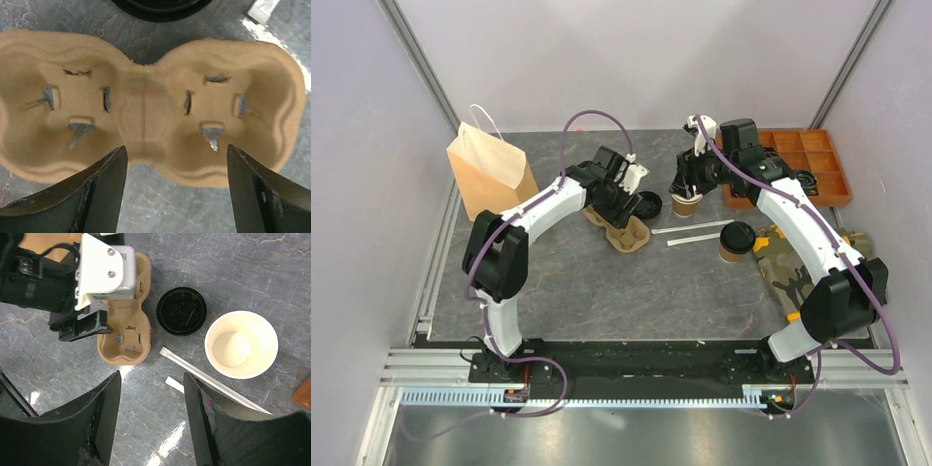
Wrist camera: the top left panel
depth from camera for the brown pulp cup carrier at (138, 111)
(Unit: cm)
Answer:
17.6
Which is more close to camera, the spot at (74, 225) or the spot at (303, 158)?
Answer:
spot at (74, 225)
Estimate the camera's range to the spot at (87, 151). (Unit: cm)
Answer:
20.7
